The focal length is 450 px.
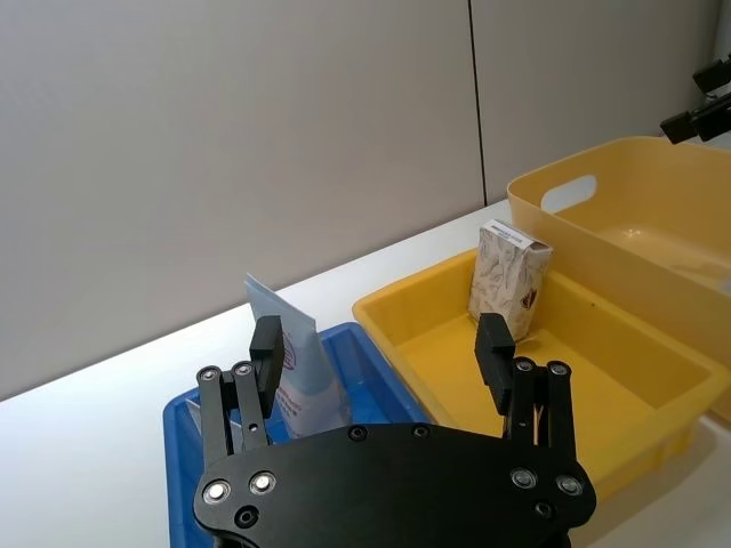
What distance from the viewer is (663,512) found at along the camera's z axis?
0.304 m

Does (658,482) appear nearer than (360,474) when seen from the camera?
No

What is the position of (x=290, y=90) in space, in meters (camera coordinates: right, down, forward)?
(-0.089, -0.223, 0.543)

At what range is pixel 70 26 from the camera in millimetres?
410

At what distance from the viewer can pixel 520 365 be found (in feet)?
0.506

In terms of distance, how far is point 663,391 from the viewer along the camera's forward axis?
1.146 feet

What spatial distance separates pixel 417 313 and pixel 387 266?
0.179m

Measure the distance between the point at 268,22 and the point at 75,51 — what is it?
198mm

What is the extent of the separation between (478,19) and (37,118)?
0.543 metres

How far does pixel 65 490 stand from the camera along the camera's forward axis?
1.297 ft

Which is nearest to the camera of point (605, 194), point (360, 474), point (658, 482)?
point (360, 474)

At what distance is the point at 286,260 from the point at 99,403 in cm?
27.6

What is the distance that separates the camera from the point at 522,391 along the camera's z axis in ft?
0.480

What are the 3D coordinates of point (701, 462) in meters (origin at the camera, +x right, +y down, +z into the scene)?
(0.251, 0.140, 0.331)

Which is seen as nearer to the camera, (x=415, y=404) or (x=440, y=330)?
(x=415, y=404)

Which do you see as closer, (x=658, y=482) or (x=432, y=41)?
(x=658, y=482)

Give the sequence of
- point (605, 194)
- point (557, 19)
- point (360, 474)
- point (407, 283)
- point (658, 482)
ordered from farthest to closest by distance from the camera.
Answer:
point (557, 19)
point (605, 194)
point (407, 283)
point (658, 482)
point (360, 474)

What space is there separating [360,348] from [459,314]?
13.5 cm

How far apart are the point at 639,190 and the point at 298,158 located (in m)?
0.429

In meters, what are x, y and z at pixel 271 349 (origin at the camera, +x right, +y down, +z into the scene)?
(-0.034, 0.028, 0.165)

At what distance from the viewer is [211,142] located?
1.710 feet

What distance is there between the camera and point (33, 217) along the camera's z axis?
45.1 centimetres

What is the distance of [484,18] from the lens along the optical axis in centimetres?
61.9
